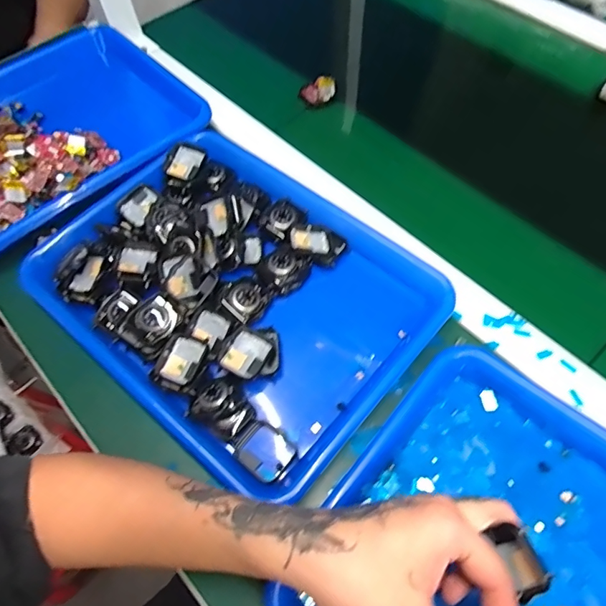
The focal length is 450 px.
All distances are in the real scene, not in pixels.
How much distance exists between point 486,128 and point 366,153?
247mm

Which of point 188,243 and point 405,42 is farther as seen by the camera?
point 405,42

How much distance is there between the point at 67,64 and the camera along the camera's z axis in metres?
0.587

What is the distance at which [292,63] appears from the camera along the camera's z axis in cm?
86.7

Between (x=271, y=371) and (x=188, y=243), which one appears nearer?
(x=271, y=371)

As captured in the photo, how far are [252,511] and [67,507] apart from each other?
120 millimetres

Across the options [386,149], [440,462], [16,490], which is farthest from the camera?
[386,149]

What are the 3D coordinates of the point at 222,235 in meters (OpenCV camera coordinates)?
(-0.075, -0.062, 0.427)

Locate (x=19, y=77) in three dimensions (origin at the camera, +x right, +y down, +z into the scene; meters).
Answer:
(-0.341, -0.270, 0.564)

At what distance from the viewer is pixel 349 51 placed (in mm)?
903

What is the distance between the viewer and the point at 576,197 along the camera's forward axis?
0.930 meters

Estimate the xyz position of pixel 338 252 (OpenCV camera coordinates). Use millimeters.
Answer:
(33, -47, 429)

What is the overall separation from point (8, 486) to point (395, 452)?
0.268 metres

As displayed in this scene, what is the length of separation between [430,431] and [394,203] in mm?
773

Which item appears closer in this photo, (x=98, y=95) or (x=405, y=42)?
(x=98, y=95)

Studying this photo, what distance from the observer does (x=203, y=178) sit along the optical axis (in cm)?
47.8

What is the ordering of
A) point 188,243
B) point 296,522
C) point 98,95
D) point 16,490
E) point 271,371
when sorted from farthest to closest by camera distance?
point 98,95 > point 188,243 > point 271,371 > point 16,490 > point 296,522

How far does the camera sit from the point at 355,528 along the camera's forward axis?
0.231 metres

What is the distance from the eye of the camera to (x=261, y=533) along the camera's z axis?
9.35 inches

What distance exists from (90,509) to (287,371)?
189mm

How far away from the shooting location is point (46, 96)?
57.9 centimetres

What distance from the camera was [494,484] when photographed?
1.073 ft

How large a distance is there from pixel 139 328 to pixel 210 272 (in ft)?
0.260
